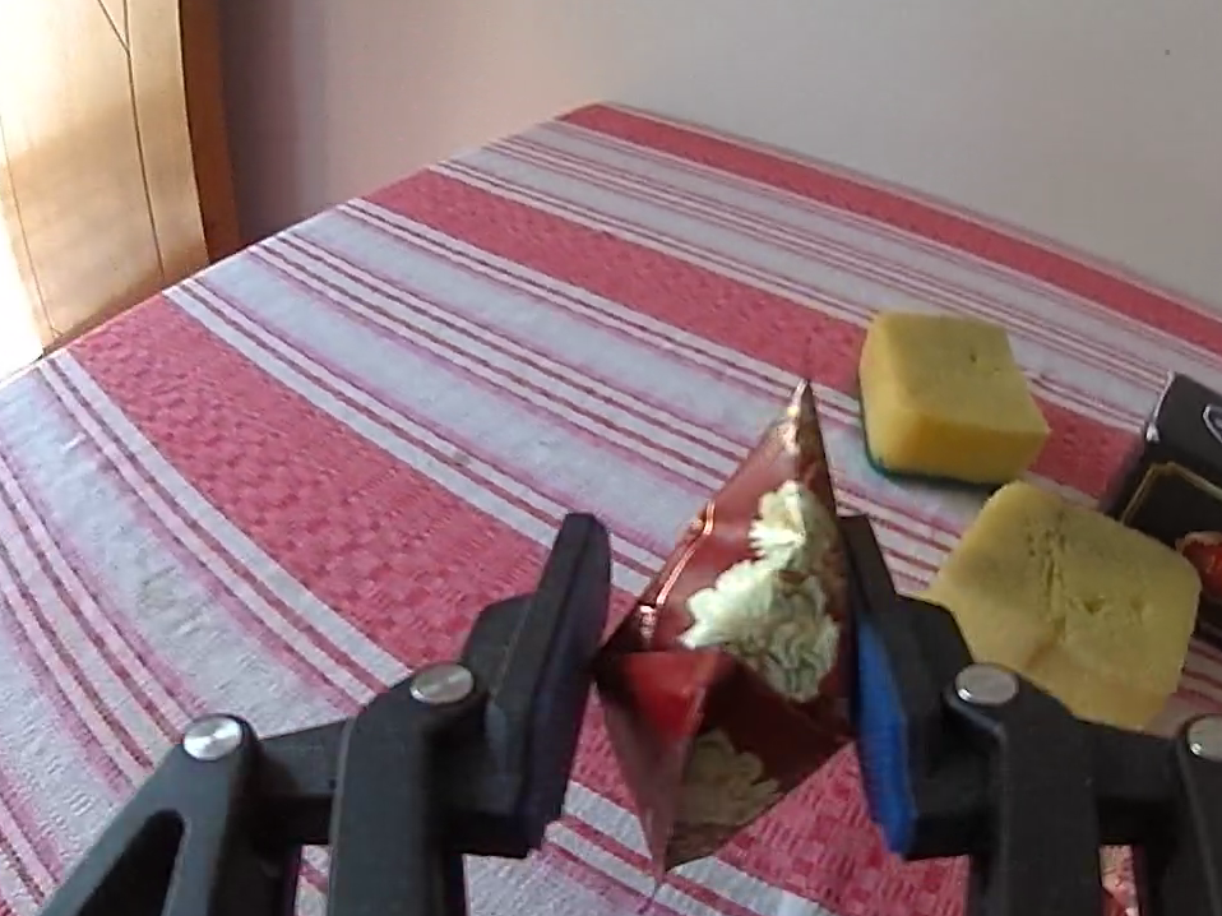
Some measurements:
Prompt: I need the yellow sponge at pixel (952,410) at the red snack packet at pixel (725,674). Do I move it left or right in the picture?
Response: Left

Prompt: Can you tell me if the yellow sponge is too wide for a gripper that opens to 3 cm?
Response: Yes

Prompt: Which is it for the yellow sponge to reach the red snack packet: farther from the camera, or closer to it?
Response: Closer

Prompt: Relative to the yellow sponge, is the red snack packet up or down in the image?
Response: Down

